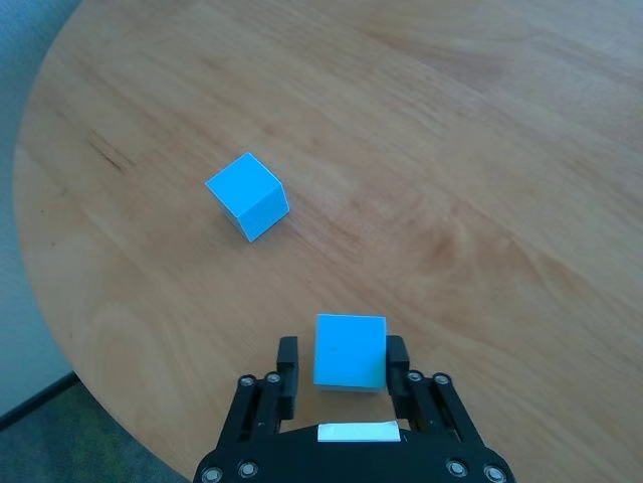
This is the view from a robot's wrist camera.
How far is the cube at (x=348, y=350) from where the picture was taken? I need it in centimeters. 16.8 cm.
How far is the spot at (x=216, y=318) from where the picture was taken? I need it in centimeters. 21.1 cm.
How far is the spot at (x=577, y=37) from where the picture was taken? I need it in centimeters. 26.8 cm.
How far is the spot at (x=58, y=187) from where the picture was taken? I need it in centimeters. 25.8 cm.
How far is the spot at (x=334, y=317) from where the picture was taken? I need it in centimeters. 17.3 cm.
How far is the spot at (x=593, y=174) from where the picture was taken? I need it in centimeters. 22.5 cm.
